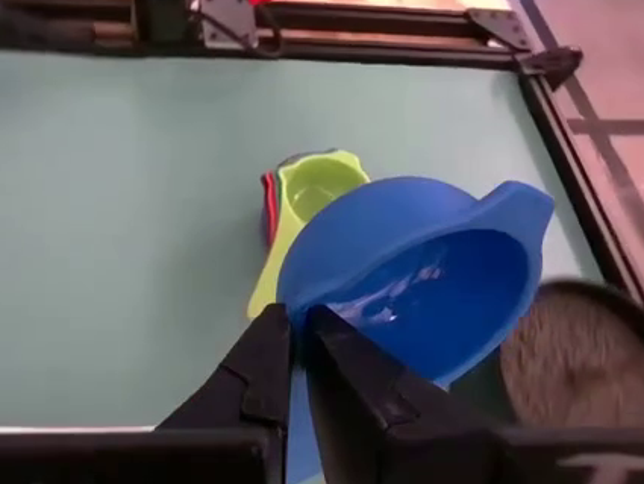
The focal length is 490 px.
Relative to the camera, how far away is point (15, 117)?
1.231 ft

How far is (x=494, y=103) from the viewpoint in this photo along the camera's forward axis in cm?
51.4

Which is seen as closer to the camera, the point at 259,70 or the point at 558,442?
the point at 558,442

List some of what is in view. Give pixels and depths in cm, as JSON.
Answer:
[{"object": "blue measuring cup", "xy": [423, 281], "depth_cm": 14.1}]

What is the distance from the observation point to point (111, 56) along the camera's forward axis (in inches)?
16.81

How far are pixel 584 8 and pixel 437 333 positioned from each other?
2436mm

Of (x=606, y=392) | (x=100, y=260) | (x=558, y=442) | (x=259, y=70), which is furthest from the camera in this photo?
(x=259, y=70)

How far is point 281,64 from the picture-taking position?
1.543ft

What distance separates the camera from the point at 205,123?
0.418 metres

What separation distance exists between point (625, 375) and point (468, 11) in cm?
40.0

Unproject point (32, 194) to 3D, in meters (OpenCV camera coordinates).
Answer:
(-0.219, -0.036, 0.349)

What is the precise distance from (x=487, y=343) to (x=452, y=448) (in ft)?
0.331

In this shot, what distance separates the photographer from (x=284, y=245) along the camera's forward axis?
31.6 centimetres

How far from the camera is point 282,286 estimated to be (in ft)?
0.362

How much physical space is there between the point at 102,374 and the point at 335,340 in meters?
0.272

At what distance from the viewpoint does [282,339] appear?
0.280ft

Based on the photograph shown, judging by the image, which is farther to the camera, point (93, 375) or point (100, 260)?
point (100, 260)

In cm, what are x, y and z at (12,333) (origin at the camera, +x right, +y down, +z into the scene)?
(-20.4, 6.0, 30.1)
